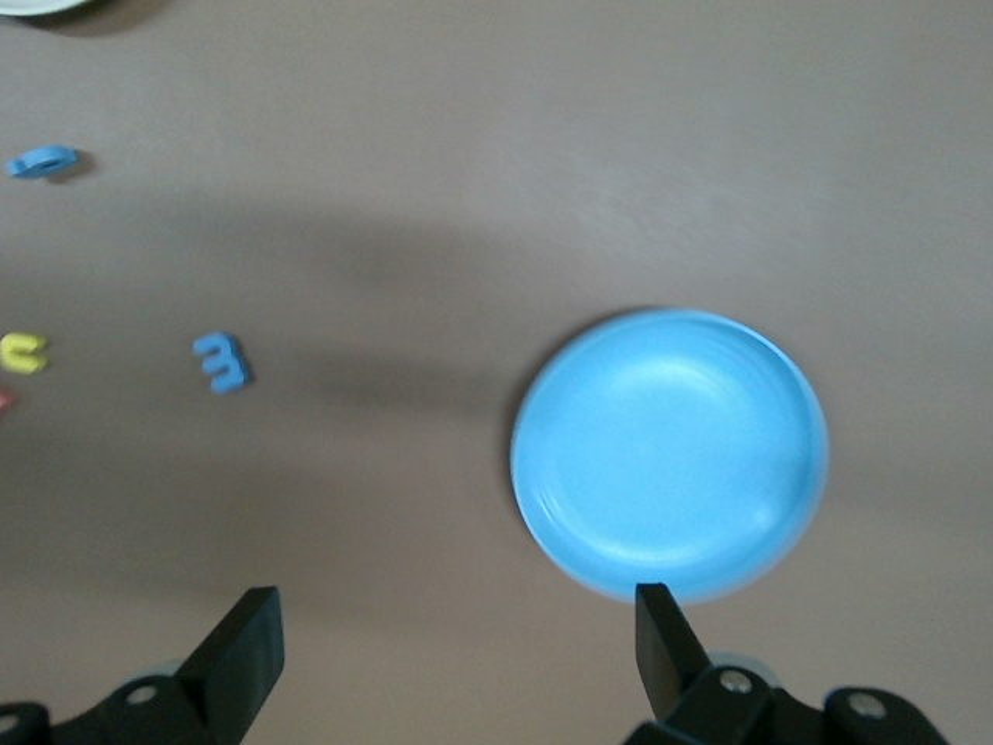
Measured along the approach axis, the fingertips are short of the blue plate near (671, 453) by 24 cm.
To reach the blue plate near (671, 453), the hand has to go right.
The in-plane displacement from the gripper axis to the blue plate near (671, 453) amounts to 13 cm right and 2 cm down.
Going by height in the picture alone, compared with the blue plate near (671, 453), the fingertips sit lower.
